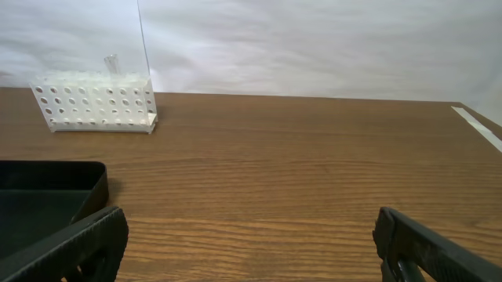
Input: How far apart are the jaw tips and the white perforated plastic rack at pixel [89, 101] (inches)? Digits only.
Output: 17.3
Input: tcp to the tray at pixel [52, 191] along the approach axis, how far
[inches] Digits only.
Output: 7.3
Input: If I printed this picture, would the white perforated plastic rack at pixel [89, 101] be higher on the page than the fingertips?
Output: yes
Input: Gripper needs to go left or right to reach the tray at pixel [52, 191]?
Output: left
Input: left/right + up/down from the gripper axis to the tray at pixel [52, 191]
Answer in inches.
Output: left: 10.3; down: 5.5
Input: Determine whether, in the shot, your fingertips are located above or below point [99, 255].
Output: above
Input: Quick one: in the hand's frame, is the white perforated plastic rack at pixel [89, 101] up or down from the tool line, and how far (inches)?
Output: down: 2.7
